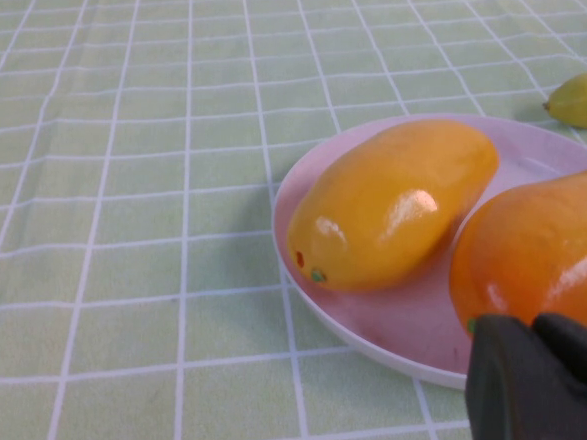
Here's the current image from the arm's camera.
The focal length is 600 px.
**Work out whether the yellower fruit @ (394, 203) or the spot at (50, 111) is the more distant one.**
spot at (50, 111)

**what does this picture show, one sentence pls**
A close view of two orange-toned fruits on a pink plate, on a green checked cloth, with part of a dark gripper in the corner.

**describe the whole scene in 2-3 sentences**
A pink plate holding two orange-toned fruits sits on a green cloth with a white grid pattern. A yellow-green item is partly visible near the top right edge. Dark gripper fingers show at the bottom right.

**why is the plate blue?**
It's pink, not blue.

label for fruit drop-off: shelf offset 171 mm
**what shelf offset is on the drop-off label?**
The label gives a shelf offset of 171 mm.

